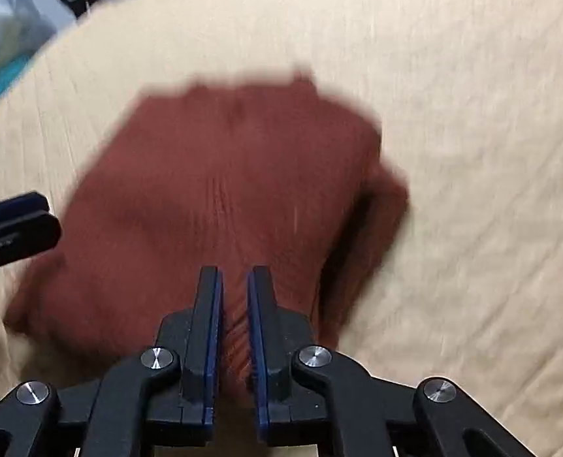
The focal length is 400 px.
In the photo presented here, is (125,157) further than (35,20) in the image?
No

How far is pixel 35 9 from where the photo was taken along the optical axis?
736mm

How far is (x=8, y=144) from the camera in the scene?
420 millimetres

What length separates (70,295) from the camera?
0.164 metres

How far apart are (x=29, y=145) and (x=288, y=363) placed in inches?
17.16

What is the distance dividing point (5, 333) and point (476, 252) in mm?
284

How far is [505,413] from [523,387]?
12mm

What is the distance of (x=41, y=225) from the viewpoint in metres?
0.164

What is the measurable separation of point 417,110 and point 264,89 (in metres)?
0.095

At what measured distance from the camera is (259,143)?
0.195m

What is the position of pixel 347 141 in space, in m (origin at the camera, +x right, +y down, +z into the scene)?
(0.030, -0.038, 0.174)

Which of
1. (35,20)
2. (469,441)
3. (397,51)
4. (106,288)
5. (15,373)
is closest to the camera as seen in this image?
(469,441)

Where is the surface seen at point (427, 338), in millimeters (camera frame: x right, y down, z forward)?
(60, 46, 152)

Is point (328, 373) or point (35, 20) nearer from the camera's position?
point (328, 373)

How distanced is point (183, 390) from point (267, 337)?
0.078 ft

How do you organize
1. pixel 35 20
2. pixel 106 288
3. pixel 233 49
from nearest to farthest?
pixel 106 288 < pixel 233 49 < pixel 35 20

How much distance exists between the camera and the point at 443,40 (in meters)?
0.264

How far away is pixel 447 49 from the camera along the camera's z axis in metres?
0.256

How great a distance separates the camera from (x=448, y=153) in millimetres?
203

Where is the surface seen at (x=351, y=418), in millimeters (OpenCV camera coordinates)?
(13, 35, 68)

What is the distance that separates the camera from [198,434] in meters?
0.070

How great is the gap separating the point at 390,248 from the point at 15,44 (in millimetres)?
961

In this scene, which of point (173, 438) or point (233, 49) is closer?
point (173, 438)
